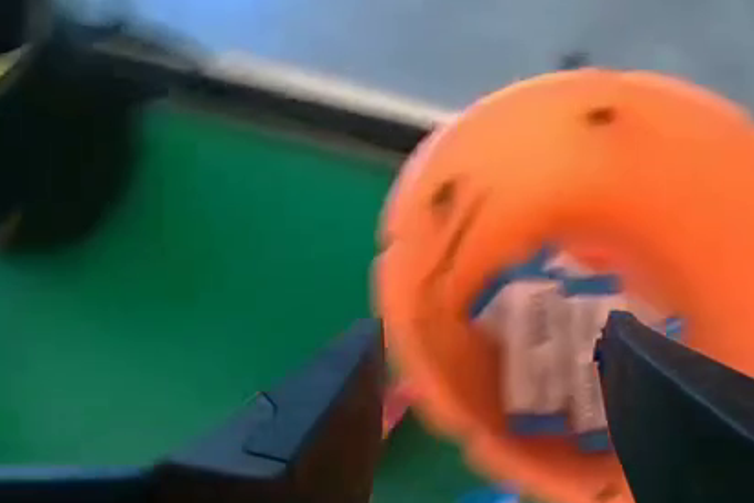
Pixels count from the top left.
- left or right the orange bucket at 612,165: right
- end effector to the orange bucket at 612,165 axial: 19.6 cm
